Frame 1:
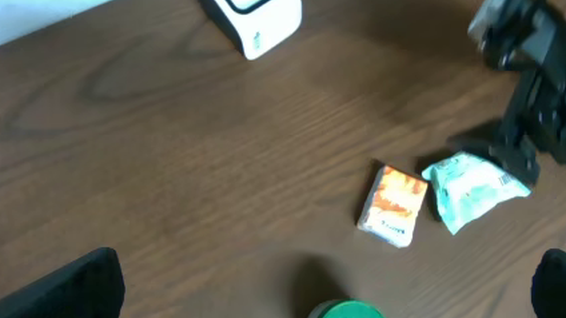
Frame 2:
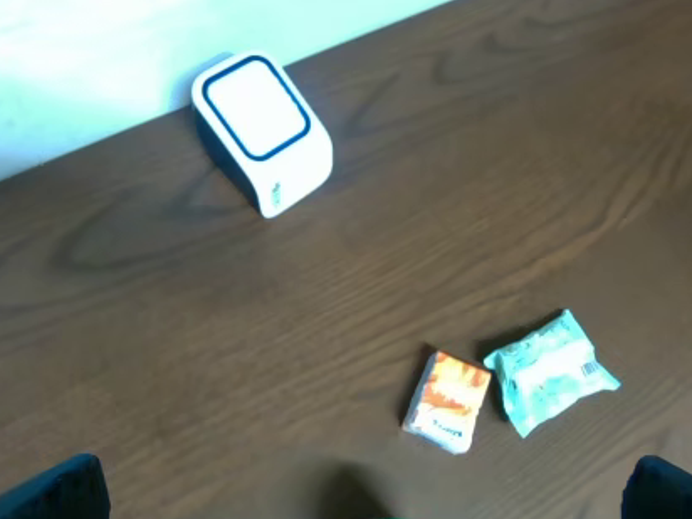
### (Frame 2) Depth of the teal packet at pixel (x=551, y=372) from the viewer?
Approximately 19.3 inches.

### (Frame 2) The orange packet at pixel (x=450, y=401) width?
Approximately 2.3 inches.

